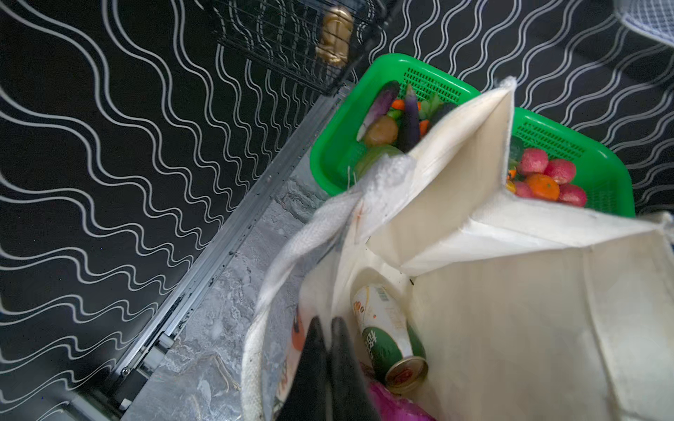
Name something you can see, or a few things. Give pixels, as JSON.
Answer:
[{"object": "green drink can", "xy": [386, 335]}]

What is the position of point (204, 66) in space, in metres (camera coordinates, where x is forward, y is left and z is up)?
(0.261, 0.141, 0.135)

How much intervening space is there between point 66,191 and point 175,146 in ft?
0.334

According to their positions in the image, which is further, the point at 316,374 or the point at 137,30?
the point at 137,30

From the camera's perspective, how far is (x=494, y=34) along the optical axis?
43.3cm

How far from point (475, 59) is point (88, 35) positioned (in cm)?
57.9

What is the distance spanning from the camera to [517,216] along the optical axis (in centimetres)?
10.8

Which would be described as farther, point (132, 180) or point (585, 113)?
point (585, 113)

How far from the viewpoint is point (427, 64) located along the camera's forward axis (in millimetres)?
521

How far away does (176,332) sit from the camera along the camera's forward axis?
14.44 inches

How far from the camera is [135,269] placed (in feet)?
0.993

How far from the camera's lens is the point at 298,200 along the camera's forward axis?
18.20 inches

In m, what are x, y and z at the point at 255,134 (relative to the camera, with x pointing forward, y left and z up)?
(0.423, 0.136, 0.104)

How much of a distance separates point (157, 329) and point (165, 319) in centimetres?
1.5

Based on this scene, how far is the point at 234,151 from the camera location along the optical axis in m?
0.387

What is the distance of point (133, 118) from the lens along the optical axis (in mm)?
216

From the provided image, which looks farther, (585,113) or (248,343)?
(585,113)

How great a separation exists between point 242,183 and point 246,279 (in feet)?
0.558
